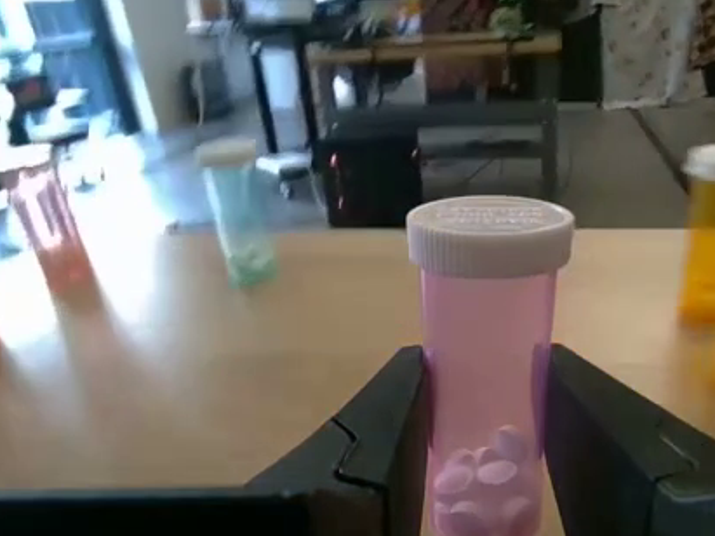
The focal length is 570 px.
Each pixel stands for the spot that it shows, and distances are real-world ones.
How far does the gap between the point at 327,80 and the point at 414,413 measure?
3.44 m

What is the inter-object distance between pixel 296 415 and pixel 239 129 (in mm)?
5002

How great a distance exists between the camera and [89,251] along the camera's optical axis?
34.5 centimetres

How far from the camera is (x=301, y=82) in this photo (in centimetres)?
325.3

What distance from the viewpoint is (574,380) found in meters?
0.09

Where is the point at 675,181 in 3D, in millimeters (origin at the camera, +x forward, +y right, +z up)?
(3038, 1836, 499)

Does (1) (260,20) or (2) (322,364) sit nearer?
(2) (322,364)

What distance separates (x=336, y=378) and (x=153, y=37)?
5.49 metres

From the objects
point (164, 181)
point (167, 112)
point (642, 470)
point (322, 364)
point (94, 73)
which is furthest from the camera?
point (167, 112)

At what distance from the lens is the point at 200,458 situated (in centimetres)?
17.3

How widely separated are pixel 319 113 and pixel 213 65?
2.60m

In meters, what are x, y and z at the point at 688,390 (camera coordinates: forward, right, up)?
(0.165, 0.104, -0.039)

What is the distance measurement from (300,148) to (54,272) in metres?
3.73

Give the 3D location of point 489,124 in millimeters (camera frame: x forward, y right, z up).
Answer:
(2855, 687, 741)

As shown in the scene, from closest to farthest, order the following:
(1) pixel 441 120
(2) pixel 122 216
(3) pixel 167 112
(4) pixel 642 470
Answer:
(4) pixel 642 470 → (1) pixel 441 120 → (2) pixel 122 216 → (3) pixel 167 112

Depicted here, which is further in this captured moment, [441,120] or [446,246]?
[441,120]

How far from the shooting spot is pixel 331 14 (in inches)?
120.68

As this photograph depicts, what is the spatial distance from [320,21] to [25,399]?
10.496 ft

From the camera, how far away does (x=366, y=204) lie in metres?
2.87

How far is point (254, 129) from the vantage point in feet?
15.63

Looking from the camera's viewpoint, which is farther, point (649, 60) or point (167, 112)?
point (167, 112)

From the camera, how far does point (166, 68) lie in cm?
516.3

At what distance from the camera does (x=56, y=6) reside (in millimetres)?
4491
